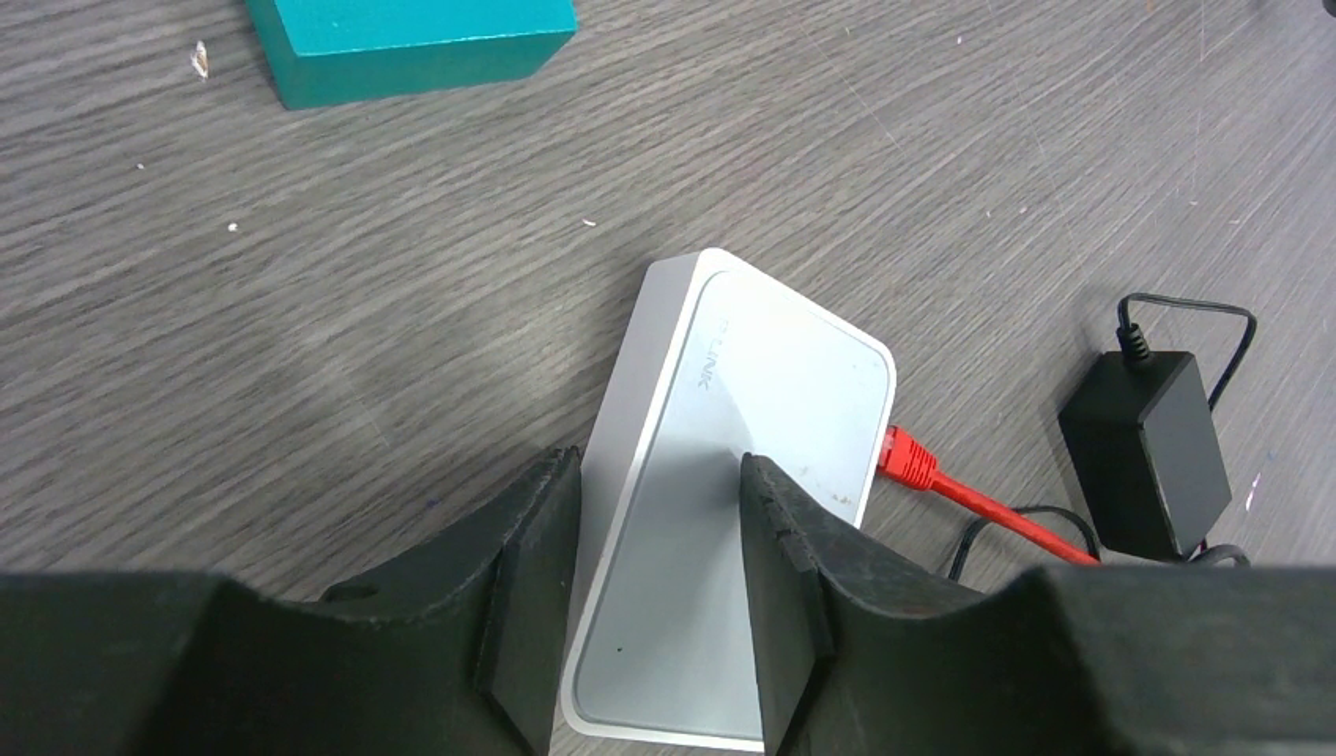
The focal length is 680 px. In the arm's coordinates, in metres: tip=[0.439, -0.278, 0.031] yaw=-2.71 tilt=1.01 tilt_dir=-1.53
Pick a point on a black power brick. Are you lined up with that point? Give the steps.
Black power brick: at (1133, 418)
Spot straight below the gripper: (656, 463)
Gap right in the image ~ 0.190 m
Gap up in the image ~ 0.007 m
Image right, in the arm's axes = (cos(yaw), sin(yaw)) = (cos(-2.71), sin(-2.71)) = (-0.908, -0.418)
Image up, in the arm's axes = (-sin(yaw), cos(yaw)) = (0.418, -0.908)
Move = gap right * image right + gap up * image up = 0.190 * (-0.908, -0.418) + 0.007 * (0.418, -0.908) = (-0.170, -0.086) m
Target = tip + move = (0.439, -0.278) + (-0.170, -0.086) = (0.269, -0.364) m
Distance to move = sqrt((-0.170)**2 + (-0.086)**2) = 0.191 m
Lined up (within 0.02 m)? 0.191 >= 0.02, so no
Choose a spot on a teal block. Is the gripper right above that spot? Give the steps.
Teal block: at (350, 48)
Spot straight below the gripper: (656, 463)
Gap right in the image ~ -0.064 m
Gap up in the image ~ 0.069 m
Image right, in the arm's axes = (cos(yaw), sin(yaw)) = (cos(-2.71), sin(-2.71)) = (-0.908, -0.418)
Image up, in the arm's axes = (-sin(yaw), cos(yaw)) = (0.418, -0.908)
Move = gap right * image right + gap up * image up = -0.064 * (-0.908, -0.418) + 0.069 * (0.418, -0.908) = (0.087, -0.036) m
Target = tip + move = (0.439, -0.278) + (0.087, -0.036) = (0.526, -0.314) m
Distance to move = sqrt(0.087**2 + (-0.036)**2) = 0.094 m
Lined up (within 0.02 m)? 0.094 >= 0.02, so no
